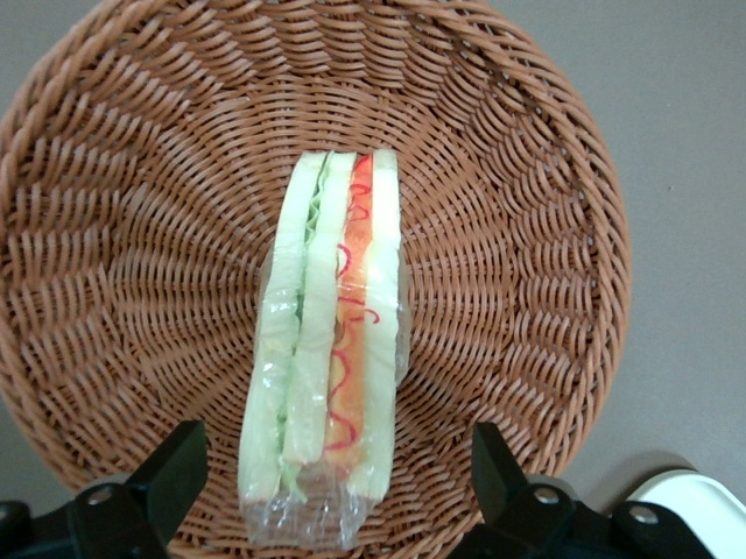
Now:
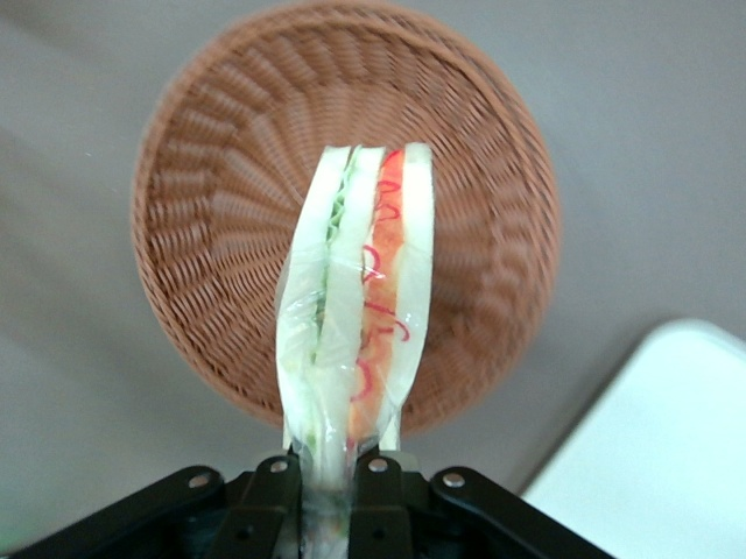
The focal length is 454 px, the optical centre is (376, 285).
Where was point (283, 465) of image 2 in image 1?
on the gripper
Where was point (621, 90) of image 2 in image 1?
[685, 188]
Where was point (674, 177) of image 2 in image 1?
[714, 301]
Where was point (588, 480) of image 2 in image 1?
out of view
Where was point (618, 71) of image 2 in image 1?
[687, 166]
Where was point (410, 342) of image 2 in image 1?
moved
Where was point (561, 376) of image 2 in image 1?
hidden
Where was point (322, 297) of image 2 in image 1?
moved
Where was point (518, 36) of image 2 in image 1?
[589, 90]
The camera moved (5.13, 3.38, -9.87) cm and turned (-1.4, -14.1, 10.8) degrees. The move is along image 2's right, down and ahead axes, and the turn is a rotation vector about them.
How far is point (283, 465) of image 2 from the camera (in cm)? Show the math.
Match in image 1: it moves with the camera, so can't triangulate
Depth: about 11.6 cm
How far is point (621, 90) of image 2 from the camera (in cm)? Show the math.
Match in image 1: (685, 188)
Lens distortion: small
Without the rotation = (685, 188) rotated by (1.4, 14.1, -10.8) degrees = (855, 70)
Parallax in x = 855 - 621 = 234 px
Pixels from centre = 855 - 376 = 479 px
Depth = (focal length * move right - pixels from centre * move ahead) / parallax = (454 * 5.13 - 479 * (-9.87)) / 234 = (2329.02 - (-4727.73)) / 234 = 7056.75 / 234 = 30.2 cm
